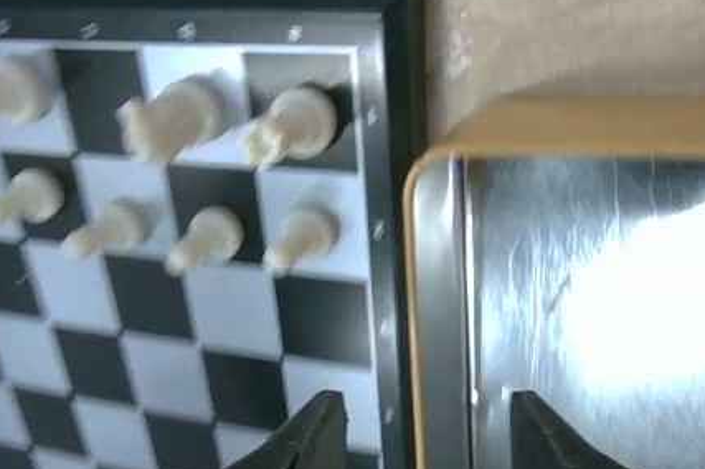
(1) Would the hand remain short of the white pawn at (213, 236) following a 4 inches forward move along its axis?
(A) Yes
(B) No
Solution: (B)
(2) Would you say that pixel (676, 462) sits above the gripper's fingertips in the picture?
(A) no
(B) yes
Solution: (A)
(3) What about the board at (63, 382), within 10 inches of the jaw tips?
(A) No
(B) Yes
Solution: (B)
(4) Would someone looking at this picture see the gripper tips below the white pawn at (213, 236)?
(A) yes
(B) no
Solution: (A)
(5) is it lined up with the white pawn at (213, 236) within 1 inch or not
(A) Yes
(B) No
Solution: (B)
